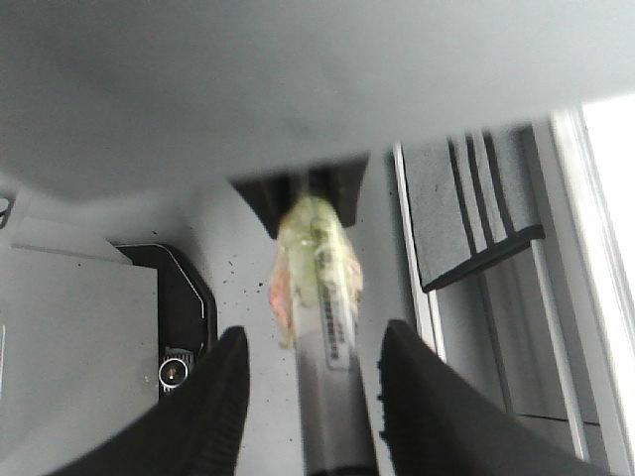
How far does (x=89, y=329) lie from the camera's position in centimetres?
64.7

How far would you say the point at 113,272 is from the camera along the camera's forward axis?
2.390 ft

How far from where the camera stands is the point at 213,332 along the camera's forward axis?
103.1 cm

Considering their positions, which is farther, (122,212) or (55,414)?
(122,212)

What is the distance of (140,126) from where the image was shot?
56mm

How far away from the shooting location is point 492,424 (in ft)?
0.242

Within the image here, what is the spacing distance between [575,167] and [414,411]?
26.9cm

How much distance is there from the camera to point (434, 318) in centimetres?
66.1

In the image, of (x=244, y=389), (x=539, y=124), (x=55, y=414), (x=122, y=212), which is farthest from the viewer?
(x=122, y=212)

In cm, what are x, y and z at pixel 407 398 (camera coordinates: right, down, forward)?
(1.7, 3.3, 9.5)

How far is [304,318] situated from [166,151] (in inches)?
2.18

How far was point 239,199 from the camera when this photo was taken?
3.822 ft

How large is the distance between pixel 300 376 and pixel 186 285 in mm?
918

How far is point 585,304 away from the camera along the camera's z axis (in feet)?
1.016

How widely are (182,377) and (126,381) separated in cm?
13.0

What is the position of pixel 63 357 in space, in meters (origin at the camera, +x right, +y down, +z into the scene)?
(-0.308, 0.155, 0.585)

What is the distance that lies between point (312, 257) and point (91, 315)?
2.073ft

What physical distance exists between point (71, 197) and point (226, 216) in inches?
43.10

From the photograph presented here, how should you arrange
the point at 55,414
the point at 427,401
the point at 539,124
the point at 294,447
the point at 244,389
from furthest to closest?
the point at 294,447 > the point at 55,414 > the point at 539,124 > the point at 244,389 > the point at 427,401

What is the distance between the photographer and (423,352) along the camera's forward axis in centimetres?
9.8

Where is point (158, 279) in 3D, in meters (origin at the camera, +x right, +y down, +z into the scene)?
(-0.311, 0.098, 0.930)

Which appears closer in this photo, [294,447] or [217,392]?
[217,392]

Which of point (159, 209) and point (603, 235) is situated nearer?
point (603, 235)
